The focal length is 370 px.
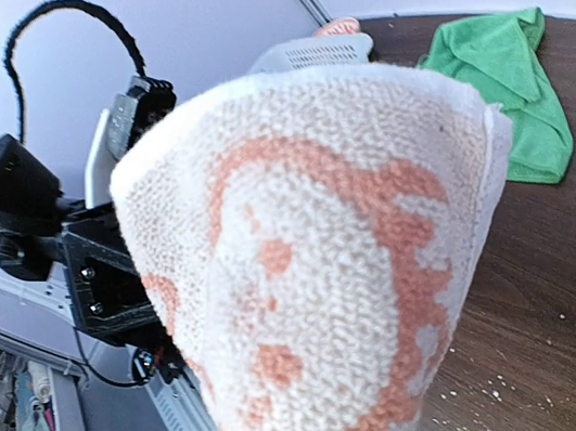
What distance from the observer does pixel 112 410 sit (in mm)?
579

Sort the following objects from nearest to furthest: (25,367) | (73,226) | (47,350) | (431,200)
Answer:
(431,200) < (73,226) < (47,350) < (25,367)

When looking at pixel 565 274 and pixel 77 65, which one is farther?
pixel 77 65

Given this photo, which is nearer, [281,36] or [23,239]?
[23,239]

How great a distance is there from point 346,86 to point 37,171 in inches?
10.01

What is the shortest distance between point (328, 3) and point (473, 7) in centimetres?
37.0

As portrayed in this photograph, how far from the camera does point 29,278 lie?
0.904ft

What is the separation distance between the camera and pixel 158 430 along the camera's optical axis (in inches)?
18.90

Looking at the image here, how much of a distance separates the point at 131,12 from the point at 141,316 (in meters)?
0.64

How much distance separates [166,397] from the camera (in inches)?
19.91

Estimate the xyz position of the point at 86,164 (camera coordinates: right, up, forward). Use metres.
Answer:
(-0.381, 0.099, 0.620)

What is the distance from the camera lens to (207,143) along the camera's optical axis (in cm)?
6.2

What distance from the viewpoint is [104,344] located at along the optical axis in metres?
0.71

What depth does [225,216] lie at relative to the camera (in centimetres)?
5.8

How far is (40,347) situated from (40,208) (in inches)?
25.08

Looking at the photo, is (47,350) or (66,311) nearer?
(66,311)

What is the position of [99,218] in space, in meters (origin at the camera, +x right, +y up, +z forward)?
(-0.117, -0.001, 0.208)

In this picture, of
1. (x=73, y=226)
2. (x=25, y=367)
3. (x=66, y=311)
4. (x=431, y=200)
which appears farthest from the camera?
(x=25, y=367)

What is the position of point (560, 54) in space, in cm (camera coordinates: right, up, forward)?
(36.2, 22.1, 36.7)

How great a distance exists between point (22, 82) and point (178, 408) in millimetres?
605

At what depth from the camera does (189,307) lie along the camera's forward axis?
66 millimetres

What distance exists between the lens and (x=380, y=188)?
52 mm

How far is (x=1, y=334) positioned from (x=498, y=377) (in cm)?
86.2
